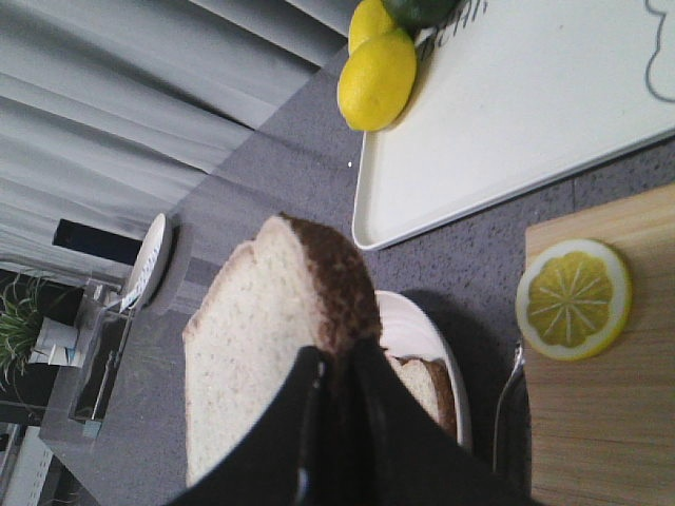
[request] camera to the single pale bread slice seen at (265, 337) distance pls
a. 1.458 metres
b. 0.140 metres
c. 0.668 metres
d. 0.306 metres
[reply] b. 0.140 metres
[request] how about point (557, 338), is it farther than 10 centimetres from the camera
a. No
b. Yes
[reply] b. Yes
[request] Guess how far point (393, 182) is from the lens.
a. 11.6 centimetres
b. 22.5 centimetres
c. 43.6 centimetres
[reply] c. 43.6 centimetres
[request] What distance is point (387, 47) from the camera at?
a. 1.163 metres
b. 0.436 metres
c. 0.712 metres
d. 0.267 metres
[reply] b. 0.436 metres
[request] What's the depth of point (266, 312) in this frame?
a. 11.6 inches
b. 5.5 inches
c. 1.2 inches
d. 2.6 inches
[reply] b. 5.5 inches
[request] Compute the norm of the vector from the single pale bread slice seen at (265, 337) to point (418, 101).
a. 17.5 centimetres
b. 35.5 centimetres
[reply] b. 35.5 centimetres
